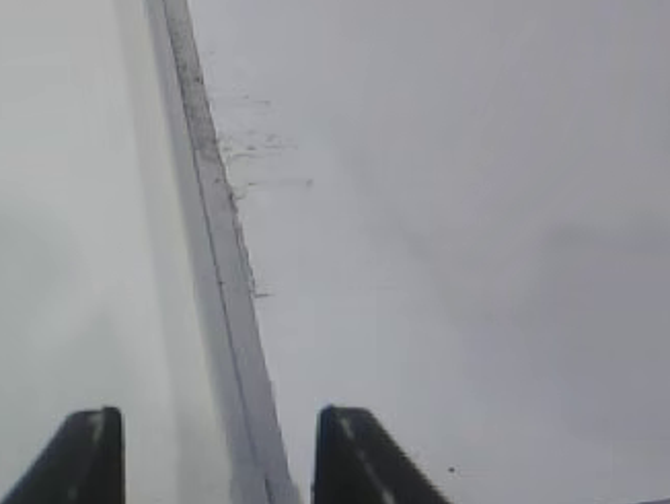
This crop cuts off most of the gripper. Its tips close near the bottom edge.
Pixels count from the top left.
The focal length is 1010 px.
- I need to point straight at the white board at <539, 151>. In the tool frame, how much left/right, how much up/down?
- Right: 0.133m; down: 0.050m
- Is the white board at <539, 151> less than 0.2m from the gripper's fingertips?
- No
